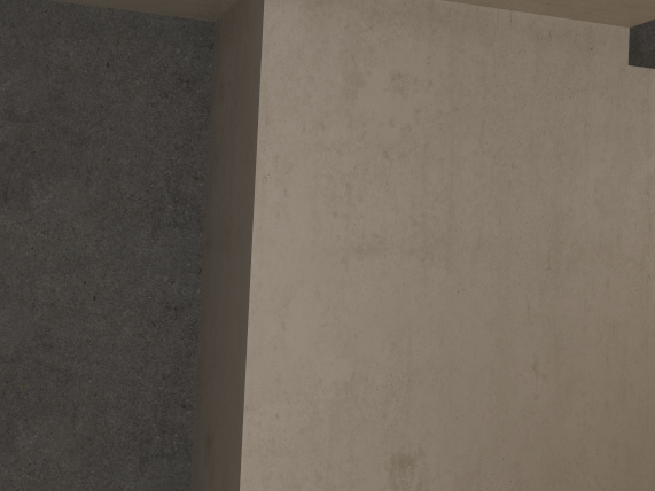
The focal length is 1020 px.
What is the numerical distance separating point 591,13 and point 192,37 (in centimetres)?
170

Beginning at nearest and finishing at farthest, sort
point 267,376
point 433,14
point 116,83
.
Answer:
point 267,376, point 433,14, point 116,83

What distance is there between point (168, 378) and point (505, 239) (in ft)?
5.12

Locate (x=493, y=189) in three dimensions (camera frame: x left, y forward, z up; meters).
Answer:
(-0.66, 4.07, 0.22)

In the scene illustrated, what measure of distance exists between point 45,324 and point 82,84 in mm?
1025

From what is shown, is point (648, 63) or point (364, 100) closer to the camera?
point (364, 100)

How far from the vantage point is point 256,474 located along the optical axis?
3.72 metres

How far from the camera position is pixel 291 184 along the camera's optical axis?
3.78 metres

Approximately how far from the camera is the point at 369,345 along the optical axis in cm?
387

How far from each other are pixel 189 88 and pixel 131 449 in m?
1.58

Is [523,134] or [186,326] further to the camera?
[186,326]

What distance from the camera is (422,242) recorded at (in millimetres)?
3956

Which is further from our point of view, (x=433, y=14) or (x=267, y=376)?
(x=433, y=14)

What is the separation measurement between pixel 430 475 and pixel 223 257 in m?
1.19

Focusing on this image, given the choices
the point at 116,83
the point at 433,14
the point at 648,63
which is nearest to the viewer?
the point at 433,14

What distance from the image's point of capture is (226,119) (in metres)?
4.19

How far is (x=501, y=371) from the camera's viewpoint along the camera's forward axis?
407 cm

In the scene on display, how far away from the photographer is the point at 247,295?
375 centimetres

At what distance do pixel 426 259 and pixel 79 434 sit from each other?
64.5 inches

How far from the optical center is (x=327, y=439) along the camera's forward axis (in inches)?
150

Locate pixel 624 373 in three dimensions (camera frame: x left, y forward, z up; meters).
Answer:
(-1.24, 4.26, -0.53)

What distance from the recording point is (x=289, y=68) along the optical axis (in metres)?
3.78

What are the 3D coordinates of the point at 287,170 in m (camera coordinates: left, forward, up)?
(0.15, 3.77, 0.28)
